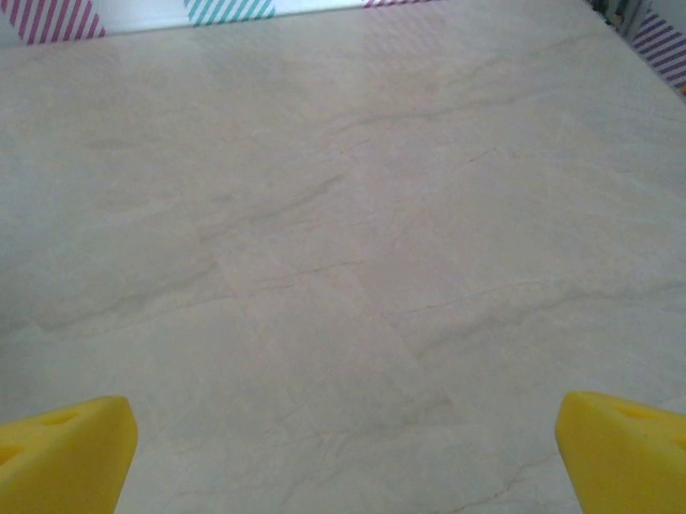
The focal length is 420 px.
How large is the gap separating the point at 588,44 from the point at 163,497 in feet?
1.402

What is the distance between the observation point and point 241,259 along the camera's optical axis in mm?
233

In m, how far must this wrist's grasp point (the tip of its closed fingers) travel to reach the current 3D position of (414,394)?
0.096

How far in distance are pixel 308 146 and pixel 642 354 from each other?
22.2 centimetres

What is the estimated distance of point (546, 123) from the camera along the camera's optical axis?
0.286 meters

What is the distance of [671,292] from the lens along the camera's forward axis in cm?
20.0

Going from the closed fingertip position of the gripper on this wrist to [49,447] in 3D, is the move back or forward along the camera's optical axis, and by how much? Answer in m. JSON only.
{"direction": "back", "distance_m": 0.024}

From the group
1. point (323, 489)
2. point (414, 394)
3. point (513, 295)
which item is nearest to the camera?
point (323, 489)

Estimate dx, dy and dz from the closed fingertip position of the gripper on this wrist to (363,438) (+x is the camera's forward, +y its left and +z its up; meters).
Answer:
(0.078, -0.009, -0.038)

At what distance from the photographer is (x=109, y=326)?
21.3 cm

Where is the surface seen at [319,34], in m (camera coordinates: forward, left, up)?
(0.390, 0.017, 0.208)

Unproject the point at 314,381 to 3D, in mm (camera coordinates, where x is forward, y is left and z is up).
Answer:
(187, 10, -55)

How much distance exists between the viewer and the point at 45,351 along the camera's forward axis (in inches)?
8.13

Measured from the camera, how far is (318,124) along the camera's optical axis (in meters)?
0.304

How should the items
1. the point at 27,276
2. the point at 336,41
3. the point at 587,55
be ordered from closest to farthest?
1. the point at 27,276
2. the point at 587,55
3. the point at 336,41

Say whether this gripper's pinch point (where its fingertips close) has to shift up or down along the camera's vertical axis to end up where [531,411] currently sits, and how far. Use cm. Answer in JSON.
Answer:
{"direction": "down", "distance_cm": 2.8}

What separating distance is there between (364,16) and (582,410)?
419 millimetres

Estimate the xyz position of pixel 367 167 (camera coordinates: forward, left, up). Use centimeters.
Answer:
(27.2, -1.9, 5.9)

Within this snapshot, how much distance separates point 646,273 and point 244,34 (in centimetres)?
38.1

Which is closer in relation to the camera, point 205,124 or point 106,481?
point 106,481

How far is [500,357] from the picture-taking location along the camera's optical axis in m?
0.187

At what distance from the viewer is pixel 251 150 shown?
0.958 feet

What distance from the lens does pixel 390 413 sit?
0.577 ft

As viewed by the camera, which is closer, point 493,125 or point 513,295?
point 513,295

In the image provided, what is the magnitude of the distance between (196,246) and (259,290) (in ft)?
0.169

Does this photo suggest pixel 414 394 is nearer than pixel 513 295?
Yes

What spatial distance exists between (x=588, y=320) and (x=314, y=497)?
0.145 meters
